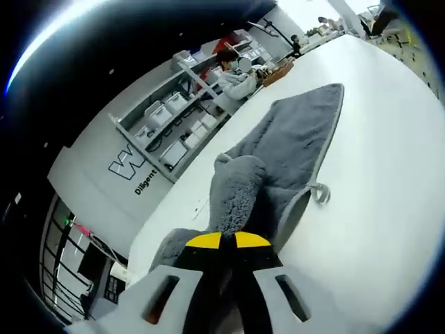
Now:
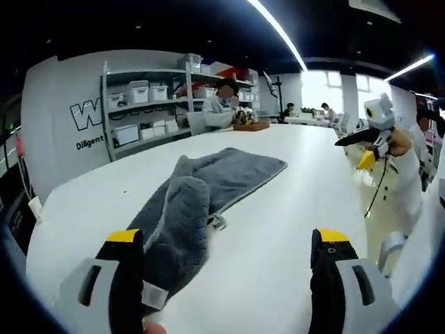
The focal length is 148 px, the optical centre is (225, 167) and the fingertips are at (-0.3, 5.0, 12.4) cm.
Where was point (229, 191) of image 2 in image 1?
[309, 145]
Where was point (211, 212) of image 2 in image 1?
[303, 184]
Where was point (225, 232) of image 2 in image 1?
[335, 201]
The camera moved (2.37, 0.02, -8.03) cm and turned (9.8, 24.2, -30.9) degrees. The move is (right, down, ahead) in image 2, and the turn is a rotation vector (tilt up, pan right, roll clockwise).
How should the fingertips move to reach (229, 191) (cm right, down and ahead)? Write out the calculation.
Match in image 1: (309, 145)
Lens distortion: too large to triangulate
Depth ≈ 34.7 cm
Right of the camera = (x - centre x) * depth / focal length = (229 - 225) * 34.7 / 148 = 0.9 cm
Down from the camera = (y - centre y) * depth / focal length = (191 - 167) * 34.7 / 148 = 5.6 cm
From the fingertips = (right, down, depth) - fingertips = (0.9, 5.6, 34.7) - (-0.3, 5.0, 12.4) = (1.2, 0.6, 22.3) cm
Would closing now pinch that exact spot? no
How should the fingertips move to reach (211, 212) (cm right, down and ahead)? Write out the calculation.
Match in image 1: (303, 184)
Lens distortion: too large to triangulate
Depth ≈ 28.0 cm
Right of the camera ≈ -2.7 cm
Down from the camera ≈ 8.9 cm
From the fingertips = (right, down, depth) - fingertips = (-2.7, 8.9, 28.0) - (-0.3, 5.0, 12.4) = (-2.4, 3.9, 15.6) cm
Would closing now pinch that exact spot? no
